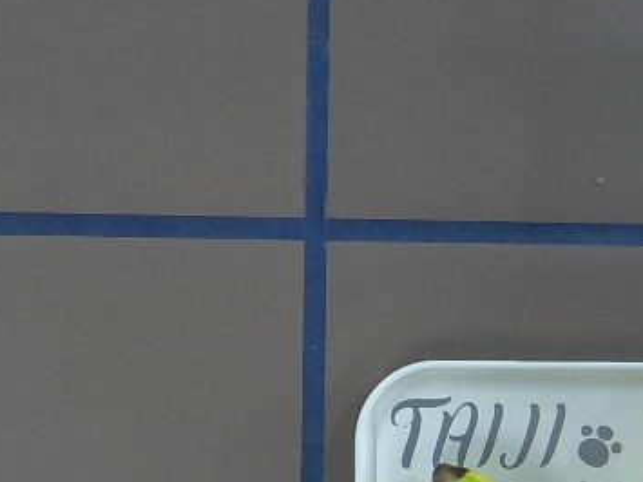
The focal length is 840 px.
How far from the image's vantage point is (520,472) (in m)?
0.38

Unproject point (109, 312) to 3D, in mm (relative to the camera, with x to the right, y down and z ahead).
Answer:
(-92, 31, 362)

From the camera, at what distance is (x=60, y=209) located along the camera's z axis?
0.36 meters

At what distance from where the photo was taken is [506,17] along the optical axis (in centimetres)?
39.2

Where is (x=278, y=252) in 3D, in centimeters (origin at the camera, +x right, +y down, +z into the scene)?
(-1.9, 0.5, 37.2)

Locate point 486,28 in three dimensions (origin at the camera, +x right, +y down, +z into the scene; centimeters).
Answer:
(7.3, -9.4, 39.0)

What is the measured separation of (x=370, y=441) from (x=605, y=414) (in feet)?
0.36

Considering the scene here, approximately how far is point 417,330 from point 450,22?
0.453 feet

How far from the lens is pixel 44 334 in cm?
35.8

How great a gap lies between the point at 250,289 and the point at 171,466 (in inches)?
3.36

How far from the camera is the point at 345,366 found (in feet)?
1.22

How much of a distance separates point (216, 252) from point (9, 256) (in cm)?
8.9

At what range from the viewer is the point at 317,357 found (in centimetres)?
37.0

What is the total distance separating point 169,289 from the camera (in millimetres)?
366

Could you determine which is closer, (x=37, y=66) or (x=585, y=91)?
(x=37, y=66)

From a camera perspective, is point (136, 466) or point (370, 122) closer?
point (136, 466)

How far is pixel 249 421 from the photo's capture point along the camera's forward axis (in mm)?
364

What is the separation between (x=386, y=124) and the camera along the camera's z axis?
382 millimetres

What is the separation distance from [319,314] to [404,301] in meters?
0.04

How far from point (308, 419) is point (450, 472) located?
2.54 inches
